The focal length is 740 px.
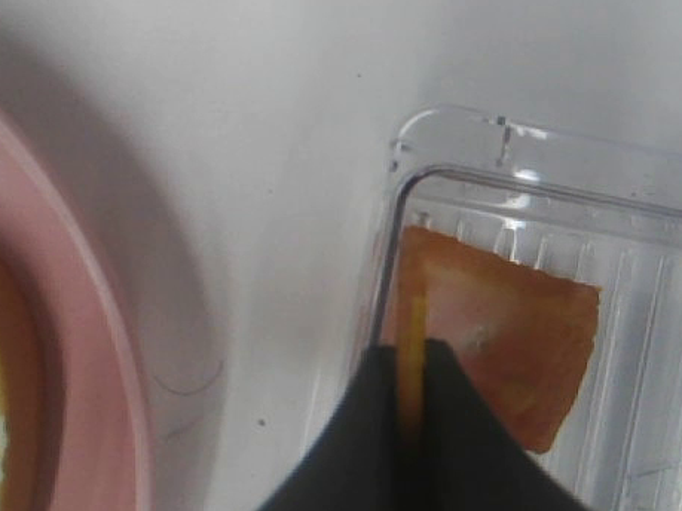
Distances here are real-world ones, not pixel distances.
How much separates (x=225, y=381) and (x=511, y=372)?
6.8 centimetres

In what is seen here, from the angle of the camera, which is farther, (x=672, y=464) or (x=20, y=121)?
(x=672, y=464)

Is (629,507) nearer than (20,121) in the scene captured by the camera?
No

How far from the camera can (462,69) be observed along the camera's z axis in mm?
179

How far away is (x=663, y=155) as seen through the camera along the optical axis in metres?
0.185

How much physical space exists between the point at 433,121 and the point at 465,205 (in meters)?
0.023

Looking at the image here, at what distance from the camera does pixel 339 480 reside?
0.267ft

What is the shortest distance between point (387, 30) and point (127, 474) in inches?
4.50

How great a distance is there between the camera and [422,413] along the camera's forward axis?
9.9 cm

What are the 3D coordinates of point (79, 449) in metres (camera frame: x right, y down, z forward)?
(-0.056, 0.042, 0.170)

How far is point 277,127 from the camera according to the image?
0.177 m

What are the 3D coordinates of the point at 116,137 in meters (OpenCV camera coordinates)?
(-0.051, -0.027, 0.174)

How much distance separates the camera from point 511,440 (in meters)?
0.089

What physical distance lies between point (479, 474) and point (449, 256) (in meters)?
0.099

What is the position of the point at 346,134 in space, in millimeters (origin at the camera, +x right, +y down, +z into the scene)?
(1, -29, 179)

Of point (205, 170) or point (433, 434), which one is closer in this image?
point (433, 434)

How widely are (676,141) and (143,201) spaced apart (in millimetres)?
134

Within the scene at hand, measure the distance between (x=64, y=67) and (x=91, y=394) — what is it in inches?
2.86

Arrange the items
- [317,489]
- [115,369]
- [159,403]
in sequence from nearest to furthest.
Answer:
[317,489]
[115,369]
[159,403]

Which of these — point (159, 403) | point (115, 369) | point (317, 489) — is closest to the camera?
point (317, 489)

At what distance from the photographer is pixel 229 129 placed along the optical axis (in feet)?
0.578

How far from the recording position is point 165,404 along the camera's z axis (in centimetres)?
18.2

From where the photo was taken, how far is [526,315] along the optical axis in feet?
0.582
